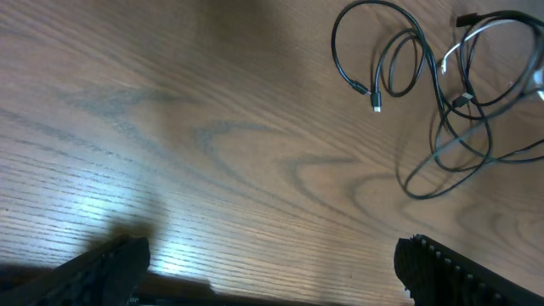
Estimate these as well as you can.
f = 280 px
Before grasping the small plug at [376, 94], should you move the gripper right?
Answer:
yes
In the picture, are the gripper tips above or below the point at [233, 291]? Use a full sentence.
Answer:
The gripper tips appear above the point at [233, 291] in the picture.
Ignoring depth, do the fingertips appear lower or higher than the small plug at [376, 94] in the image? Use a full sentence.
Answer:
The fingertips are lower in the image.
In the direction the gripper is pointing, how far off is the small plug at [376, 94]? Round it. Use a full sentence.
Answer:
In the pointing direction, the distance still to close between the jaws and the small plug at [376, 94] is 0.29 meters.
